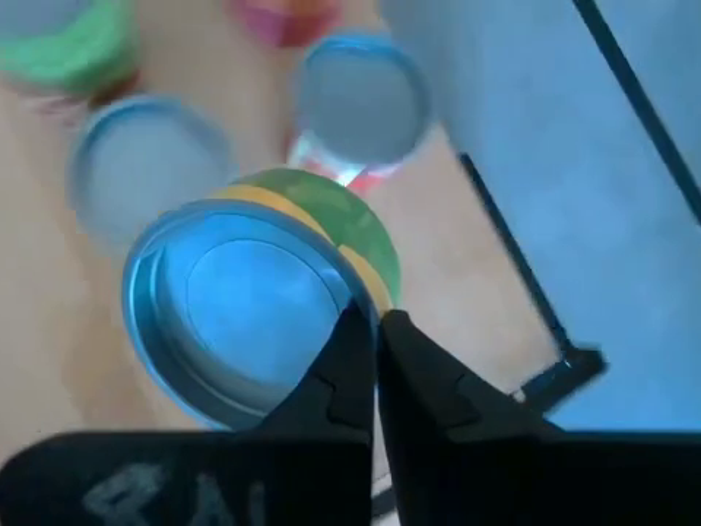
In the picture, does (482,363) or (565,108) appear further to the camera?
(565,108)

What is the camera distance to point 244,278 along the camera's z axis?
12.0 cm

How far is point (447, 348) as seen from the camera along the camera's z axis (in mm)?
262

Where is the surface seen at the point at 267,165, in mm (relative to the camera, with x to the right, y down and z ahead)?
(-44, -52, 248)

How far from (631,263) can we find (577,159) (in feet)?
1.173

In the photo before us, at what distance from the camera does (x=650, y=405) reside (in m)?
1.455

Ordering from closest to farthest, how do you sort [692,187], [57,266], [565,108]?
1. [57,266]
2. [565,108]
3. [692,187]

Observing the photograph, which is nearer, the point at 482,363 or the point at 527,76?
the point at 482,363

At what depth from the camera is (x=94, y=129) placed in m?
0.174

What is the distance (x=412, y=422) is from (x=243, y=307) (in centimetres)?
6.4

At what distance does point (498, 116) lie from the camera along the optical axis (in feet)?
4.695

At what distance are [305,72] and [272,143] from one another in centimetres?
5.6

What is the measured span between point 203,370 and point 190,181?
0.089 metres

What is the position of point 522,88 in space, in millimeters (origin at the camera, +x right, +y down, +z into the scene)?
(519, -531, 1466)

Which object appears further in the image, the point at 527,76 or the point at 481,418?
the point at 527,76

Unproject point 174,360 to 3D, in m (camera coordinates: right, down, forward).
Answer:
(-0.048, 0.027, 0.126)

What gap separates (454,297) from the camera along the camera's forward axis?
267 mm

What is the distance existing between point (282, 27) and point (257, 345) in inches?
7.39

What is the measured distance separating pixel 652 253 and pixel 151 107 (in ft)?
5.513

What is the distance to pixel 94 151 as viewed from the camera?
6.85 inches

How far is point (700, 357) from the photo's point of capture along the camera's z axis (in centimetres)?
152.6

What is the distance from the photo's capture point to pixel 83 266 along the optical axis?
350 millimetres

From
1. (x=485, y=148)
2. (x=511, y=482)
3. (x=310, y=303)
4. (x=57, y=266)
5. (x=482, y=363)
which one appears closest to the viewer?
(x=511, y=482)
